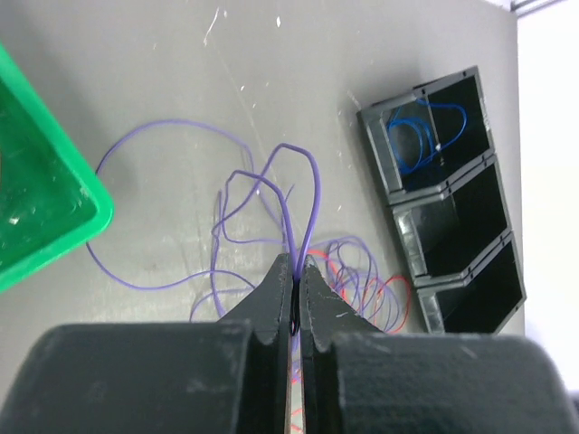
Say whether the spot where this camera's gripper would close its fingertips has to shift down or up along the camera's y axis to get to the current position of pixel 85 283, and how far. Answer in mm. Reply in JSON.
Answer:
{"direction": "down", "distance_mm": 35}

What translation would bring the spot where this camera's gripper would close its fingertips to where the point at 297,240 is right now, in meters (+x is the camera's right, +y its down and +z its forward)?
(0.002, 0.006, 0.253)

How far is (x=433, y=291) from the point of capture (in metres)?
0.465

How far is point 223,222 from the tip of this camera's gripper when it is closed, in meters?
0.217

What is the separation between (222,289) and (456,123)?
396mm

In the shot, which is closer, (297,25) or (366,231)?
(297,25)

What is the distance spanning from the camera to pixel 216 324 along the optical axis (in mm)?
35

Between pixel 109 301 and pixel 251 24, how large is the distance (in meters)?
0.301

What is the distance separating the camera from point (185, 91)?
329 mm

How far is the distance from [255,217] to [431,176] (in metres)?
0.238

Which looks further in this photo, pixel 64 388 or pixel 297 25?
pixel 297 25

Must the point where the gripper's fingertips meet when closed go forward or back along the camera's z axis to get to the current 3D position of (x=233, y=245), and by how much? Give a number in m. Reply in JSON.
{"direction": "forward", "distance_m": 0.211}

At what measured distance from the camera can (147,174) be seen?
1.024ft

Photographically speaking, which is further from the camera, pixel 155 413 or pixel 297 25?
pixel 297 25

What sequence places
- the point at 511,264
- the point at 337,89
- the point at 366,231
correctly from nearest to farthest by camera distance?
the point at 337,89, the point at 366,231, the point at 511,264

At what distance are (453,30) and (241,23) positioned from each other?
38.2 centimetres

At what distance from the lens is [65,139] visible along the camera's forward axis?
22.6 cm

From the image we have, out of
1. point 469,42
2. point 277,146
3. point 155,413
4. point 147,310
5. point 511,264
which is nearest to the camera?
point 155,413

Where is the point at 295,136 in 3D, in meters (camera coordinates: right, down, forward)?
(0.001, -0.091, 0.398)

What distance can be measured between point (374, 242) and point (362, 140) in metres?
0.135

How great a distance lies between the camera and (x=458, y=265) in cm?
46.7

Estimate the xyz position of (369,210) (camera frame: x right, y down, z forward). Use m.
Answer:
(0.099, -0.010, 0.464)

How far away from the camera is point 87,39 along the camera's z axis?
0.284m

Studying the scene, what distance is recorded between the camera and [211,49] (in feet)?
1.120

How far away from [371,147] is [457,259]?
0.201 meters

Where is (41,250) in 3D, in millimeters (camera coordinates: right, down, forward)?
(-159, 21, 219)

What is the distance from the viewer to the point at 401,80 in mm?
492
